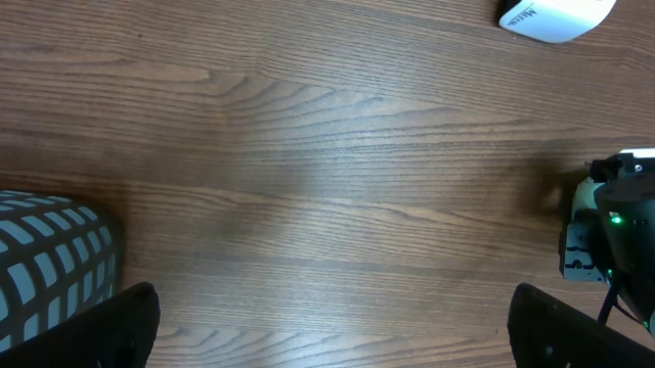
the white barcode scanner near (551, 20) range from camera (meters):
0.341
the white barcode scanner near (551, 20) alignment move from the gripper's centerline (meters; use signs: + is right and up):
0.230, 0.075
